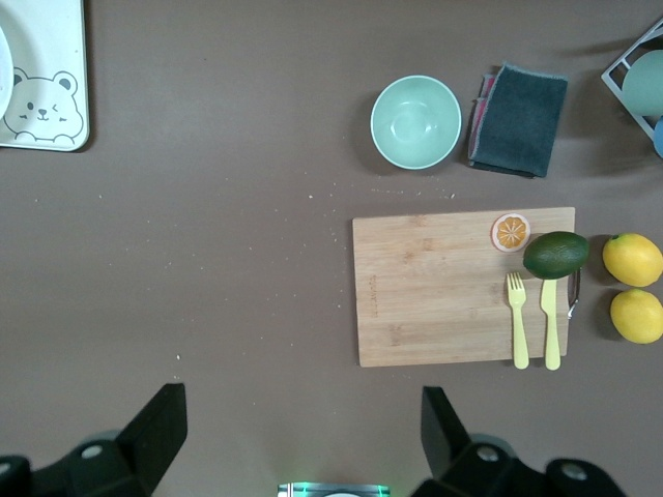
i need the depth for point (485, 20)
Answer in a sentence. Point (485, 20) has a depth from the camera of 54.7 centimeters.
depth check: point (305, 460) vs point (253, 60), which is farther
Answer in a sentence. Ranking point (305, 460) and point (253, 60) by depth, the farther comes out as point (305, 460).
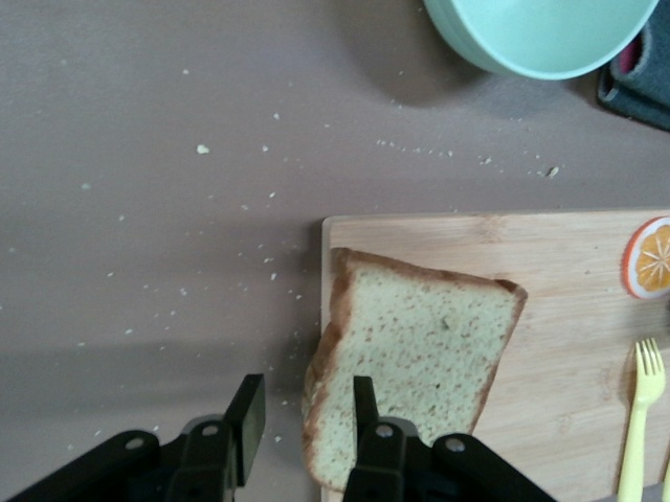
i need the depth for point (525, 176)
Answer in a sentence. Point (525, 176) has a depth from the camera of 24.9 centimeters.
depth check: point (307, 360) vs point (197, 470), which is farther
Answer in a sentence. Ranking point (307, 360) and point (197, 470) by depth, the farther comes out as point (307, 360).
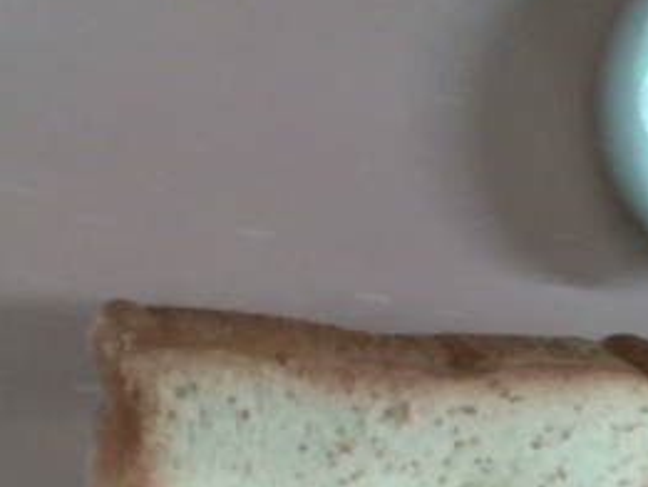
i need the depth for point (621, 36)
Answer in a sentence. Point (621, 36) has a depth from the camera of 32.9 centimeters.
depth check: point (584, 6) vs point (450, 381), which is farther
Answer in a sentence. Ranking point (584, 6) and point (450, 381) by depth, the farther comes out as point (584, 6).
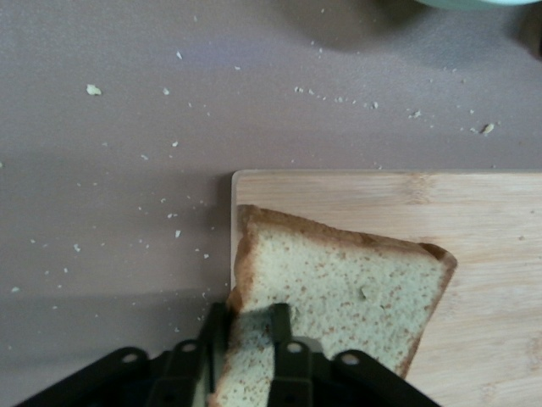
i need the depth for point (201, 186)
Answer in a sentence. Point (201, 186) has a depth from the camera of 16.2 centimeters.
depth check: point (302, 379) vs point (53, 41), which is farther
Answer in a sentence. Ranking point (302, 379) and point (53, 41) by depth, the farther comes out as point (53, 41).
